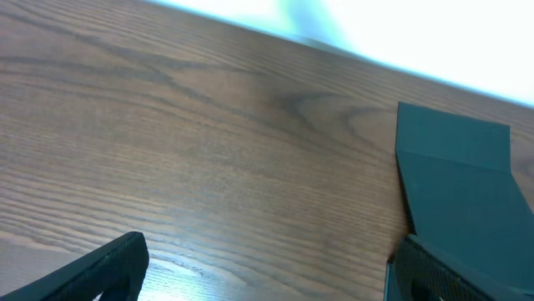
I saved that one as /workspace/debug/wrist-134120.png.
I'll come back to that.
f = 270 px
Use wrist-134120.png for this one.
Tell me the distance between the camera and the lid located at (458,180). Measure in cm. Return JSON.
{"estimate_cm": 39.2}
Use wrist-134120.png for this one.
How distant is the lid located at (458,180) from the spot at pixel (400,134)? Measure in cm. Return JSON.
{"estimate_cm": 10.3}
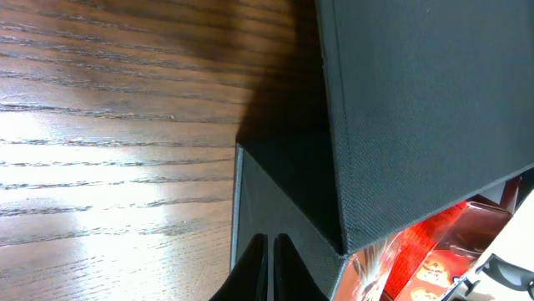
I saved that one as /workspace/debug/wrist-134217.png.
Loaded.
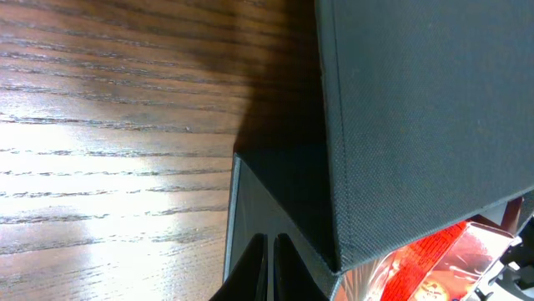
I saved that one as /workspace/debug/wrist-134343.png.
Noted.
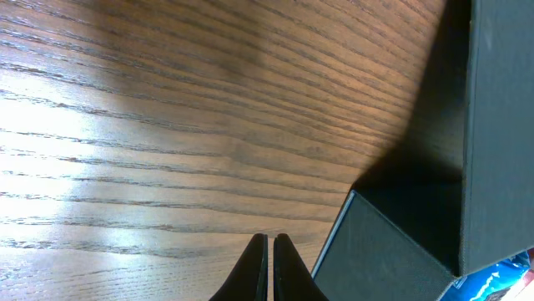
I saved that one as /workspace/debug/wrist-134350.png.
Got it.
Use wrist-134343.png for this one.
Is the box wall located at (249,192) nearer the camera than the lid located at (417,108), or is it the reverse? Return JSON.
{"estimate": "lid"}
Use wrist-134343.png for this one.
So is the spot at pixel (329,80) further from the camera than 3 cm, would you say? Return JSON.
{"estimate": true}
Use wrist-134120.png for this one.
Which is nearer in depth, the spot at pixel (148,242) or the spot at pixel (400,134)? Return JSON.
{"estimate": "spot at pixel (148,242)"}
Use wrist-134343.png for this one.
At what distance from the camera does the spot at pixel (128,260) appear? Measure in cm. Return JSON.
{"estimate_cm": 14.4}
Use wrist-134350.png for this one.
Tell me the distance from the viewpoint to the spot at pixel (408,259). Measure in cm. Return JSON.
{"estimate_cm": 15.9}
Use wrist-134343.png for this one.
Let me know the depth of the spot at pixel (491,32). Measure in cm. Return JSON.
{"estimate_cm": 11.8}
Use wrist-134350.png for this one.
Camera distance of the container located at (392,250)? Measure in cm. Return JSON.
{"estimate_cm": 16.7}
